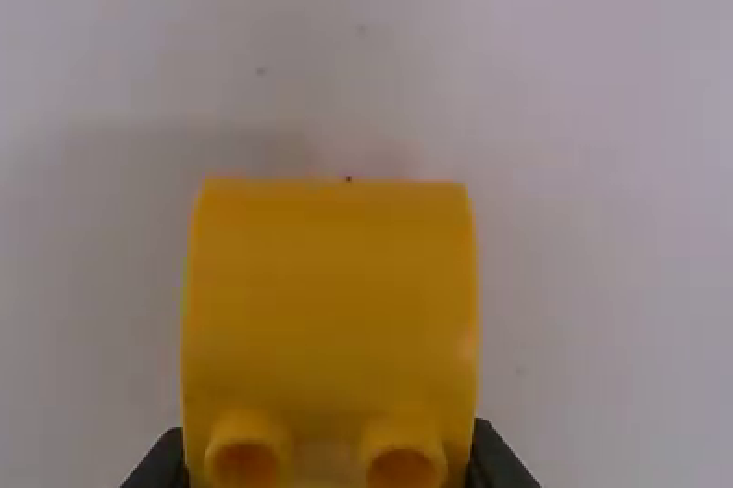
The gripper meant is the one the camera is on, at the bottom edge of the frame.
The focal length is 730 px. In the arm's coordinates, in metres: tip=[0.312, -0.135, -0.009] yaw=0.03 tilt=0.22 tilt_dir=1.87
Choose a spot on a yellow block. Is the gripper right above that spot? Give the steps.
Yellow block: pixel (330, 291)
Spot straight below the gripper: (325, 466)
Offset right in the picture ≈ 0.002 m
Offset up in the picture ≈ 0.028 m
Picture right, in the arm's axes = (cos(yaw), sin(yaw)) = (cos(0.03), sin(0.03)) = (1.000, 0.030)
Picture up, in the arm's axes = (-sin(yaw), cos(yaw)) = (-0.030, 1.000)
Move = offset right × picture right + offset up × picture up = 0.002 × (1.000, 0.030) + 0.028 × (-0.030, 1.000) = (0.001, 0.028) m
Goal = tip + move = (0.312, -0.135) + (0.001, 0.028) = (0.313, -0.107) m
Distance to move = √(0.001² + 0.028²) = 0.028 m
Lined up (within 0.02 m)? 0.028 ≥ 0.02, so no
